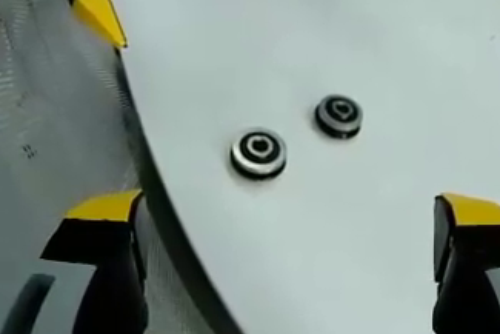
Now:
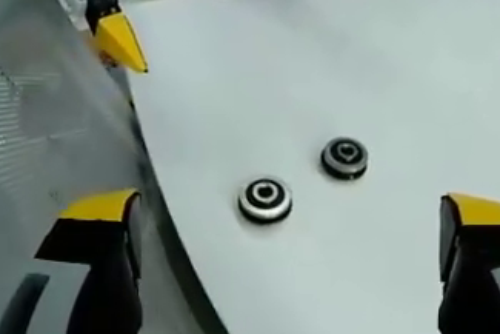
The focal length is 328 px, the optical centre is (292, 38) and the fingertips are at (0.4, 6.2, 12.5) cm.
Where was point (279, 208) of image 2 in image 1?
[273, 163]
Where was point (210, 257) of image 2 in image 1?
[199, 216]
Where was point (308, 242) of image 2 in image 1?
[301, 202]
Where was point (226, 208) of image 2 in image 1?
[218, 161]
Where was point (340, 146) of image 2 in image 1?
[335, 104]
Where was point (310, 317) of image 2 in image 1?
[302, 283]
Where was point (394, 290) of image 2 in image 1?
[386, 259]
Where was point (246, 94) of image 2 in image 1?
[237, 46]
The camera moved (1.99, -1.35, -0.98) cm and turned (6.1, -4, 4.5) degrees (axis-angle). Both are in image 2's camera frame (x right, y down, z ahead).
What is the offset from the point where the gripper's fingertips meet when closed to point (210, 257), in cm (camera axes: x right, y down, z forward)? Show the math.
Same point in image 1: (199, 216)
Lens distortion: too large to triangulate
Depth by eye: about 19.5 cm
Right of the camera: about -6.0 cm
Down from the camera: about 16.0 cm
From the fingertips = (right, down, depth) - fingertips = (-6.0, 16.0, 19.5) - (0.4, 6.2, 12.5) = (-6.4, 9.8, 7.0) cm
Between the fingers? no
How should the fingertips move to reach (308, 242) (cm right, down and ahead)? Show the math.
Same point in image 1: (301, 202)
Lens distortion: large, but it mostly cancels out here
With the camera's turn undone = (301, 202) rotated by (-6.1, 4, -4.5) degrees = (340, 247)
Disparity in x = 340 - 308 = 32 px
Pixels from centre = 340 - 292 = 48 px
Depth = (focal length * move right - pixels from centre * move ahead) / disparity = (328 * 1.99 - 48 * (-0.98)) / 32 = (652.72 - (-47.04)) / 32 = 699.76 / 32 = 21.9 cm
Right of the camera: about 1.3 cm
Down from the camera: about 15.8 cm
From the fingertips = (right, down, depth) - fingertips = (1.3, 15.8, 21.9) - (0.4, 6.2, 12.5) = (0.9, 9.6, 9.4) cm
Between the fingers? no
